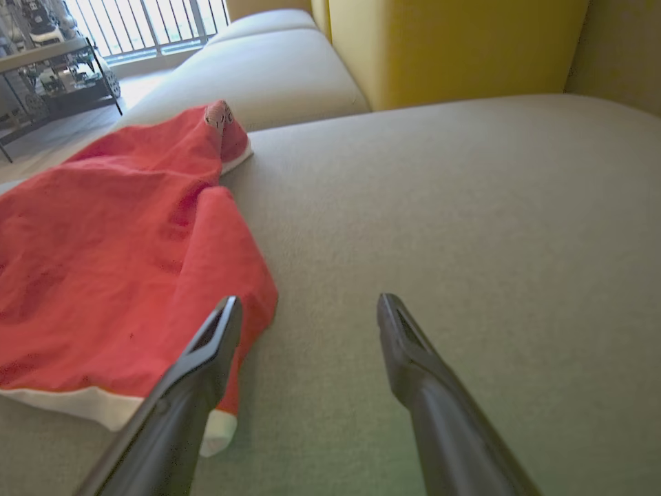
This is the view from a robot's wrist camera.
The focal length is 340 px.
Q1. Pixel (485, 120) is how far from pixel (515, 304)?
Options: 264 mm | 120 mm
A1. 264 mm

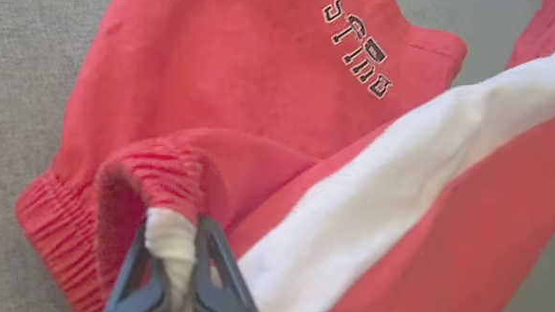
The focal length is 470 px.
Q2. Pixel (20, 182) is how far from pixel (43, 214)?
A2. 23 mm

